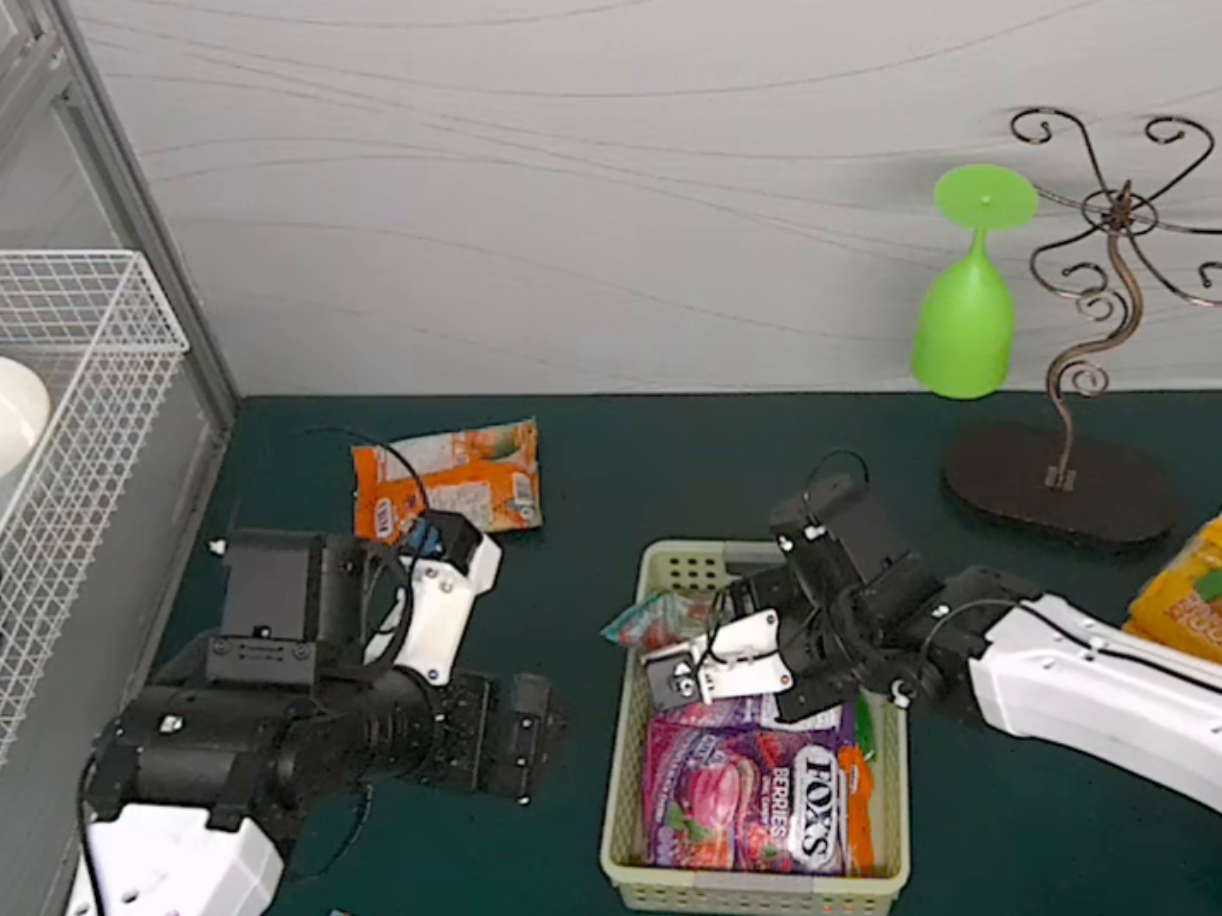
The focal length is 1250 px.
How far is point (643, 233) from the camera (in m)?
1.12
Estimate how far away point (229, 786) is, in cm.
49.6
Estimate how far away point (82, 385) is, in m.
0.70
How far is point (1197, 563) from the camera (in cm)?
106.8
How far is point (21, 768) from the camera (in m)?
0.64
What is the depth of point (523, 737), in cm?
67.8
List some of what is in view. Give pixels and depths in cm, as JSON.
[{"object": "orange Fox's candy bag", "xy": [487, 472], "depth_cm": 116.3}, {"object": "dark bronze cup tree stand", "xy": [1111, 248], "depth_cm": 95.9}, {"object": "green plastic wine glass", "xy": [961, 337], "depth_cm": 97.9}]
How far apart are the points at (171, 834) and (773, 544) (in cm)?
35.0
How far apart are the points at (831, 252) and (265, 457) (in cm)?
57.5
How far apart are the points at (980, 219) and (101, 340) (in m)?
0.58
